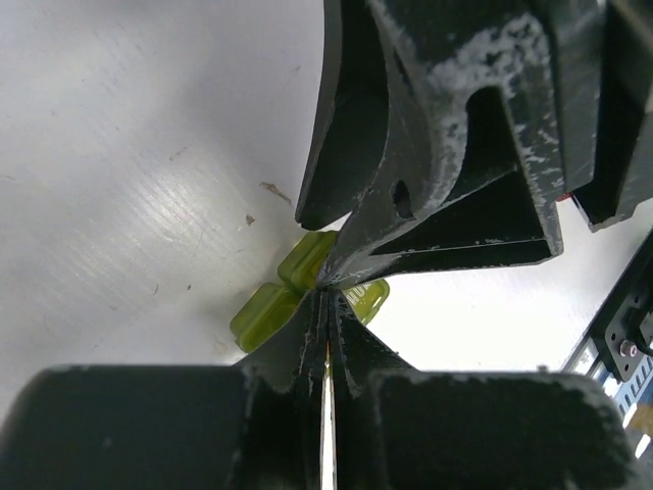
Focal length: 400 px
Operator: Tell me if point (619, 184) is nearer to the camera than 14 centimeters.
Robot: yes
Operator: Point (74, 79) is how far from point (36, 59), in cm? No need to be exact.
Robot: 1 centimeter
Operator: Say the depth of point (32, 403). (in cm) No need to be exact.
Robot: 3 centimeters
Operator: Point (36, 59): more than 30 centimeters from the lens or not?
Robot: no
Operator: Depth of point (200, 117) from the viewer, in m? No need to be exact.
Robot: 0.15 meters
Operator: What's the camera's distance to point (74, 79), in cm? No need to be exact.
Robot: 13 centimeters
